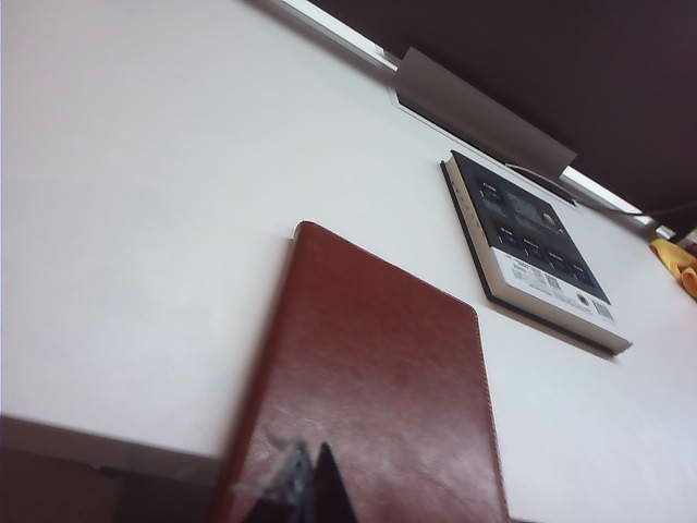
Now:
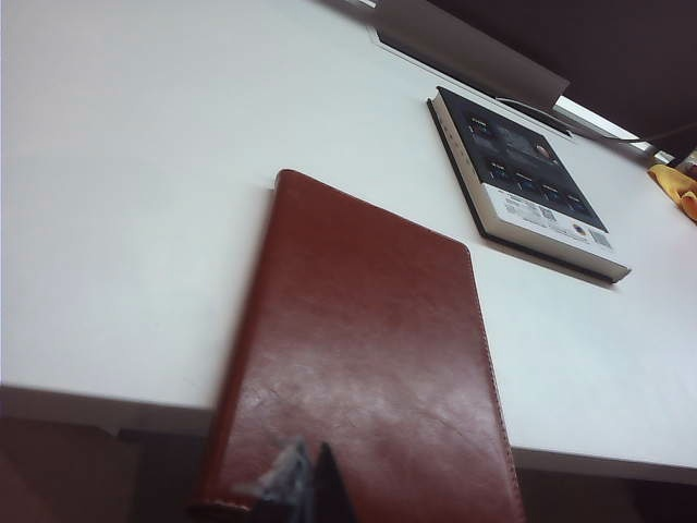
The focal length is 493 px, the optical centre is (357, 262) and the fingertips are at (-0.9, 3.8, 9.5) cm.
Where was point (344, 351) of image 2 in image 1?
[353, 408]
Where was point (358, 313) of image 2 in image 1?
[368, 370]
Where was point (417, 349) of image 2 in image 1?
[424, 411]
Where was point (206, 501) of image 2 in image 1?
out of view
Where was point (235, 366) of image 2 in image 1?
[246, 417]
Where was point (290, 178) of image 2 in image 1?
[309, 230]
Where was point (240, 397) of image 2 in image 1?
[249, 448]
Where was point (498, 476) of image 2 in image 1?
out of view
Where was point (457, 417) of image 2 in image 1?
[460, 485]
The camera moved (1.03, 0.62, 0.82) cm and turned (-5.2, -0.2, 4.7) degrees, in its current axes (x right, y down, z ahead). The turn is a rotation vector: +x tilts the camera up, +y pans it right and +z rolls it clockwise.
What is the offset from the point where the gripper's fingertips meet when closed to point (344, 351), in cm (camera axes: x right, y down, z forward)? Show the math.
Match in image 1: (353, 408)
Lens distortion: small
Without the rotation = (353, 408) rotated by (5.2, 0.2, -4.7) degrees = (365, 360)
Parallax in x = 365 - 344 = 21 px
Pixels from centre = 365 - 357 = 8 px
Depth = (focal length * move right - pixels from centre * move ahead) / parallax = (493 * 1.03 - 8 * 0.82) / 21 = (507.79 - 6.56) / 21 = 501.23 / 21 = 23.9 cm
Right of the camera = (x - centre x) * depth / focal length = (344 - 357) * 23.9 / 493 = -0.6 cm
Down from the camera = (y - centre y) * depth / focal length = (351 - 262) * 23.9 / 493 = 4.3 cm
Offset = (right, down, depth) - fingertips = (-0.6, 4.3, 23.9) - (-0.9, 3.8, 9.5) = (0.3, 0.5, 14.4) cm
Between the fingers? no
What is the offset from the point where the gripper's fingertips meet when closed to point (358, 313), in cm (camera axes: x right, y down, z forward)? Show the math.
Match in image 1: (368, 370)
Lens distortion: small
Without the rotation = (368, 370) rotated by (5.2, 0.2, -4.7) degrees = (376, 323)
Parallax in x = 376 - 358 = 18 px
Pixels from centre = 376 - 357 = 19 px
Depth = (focal length * move right - pixels from centre * move ahead) / parallax = (493 * 1.03 - 19 * 0.82) / 18 = (507.79 - 15.58) / 18 = 492.21 / 18 = 27.3 cm
Right of the camera = (x - centre x) * depth / focal length = (358 - 357) * 27.3 / 493 = 0.1 cm
Down from the camera = (y - centre y) * depth / focal length = (313 - 262) * 27.3 / 493 = 2.8 cm
Offset = (right, down, depth) - fingertips = (0.1, 2.8, 27.3) - (-0.9, 3.8, 9.5) = (1.0, -1.0, 17.8) cm
Between the fingers? no
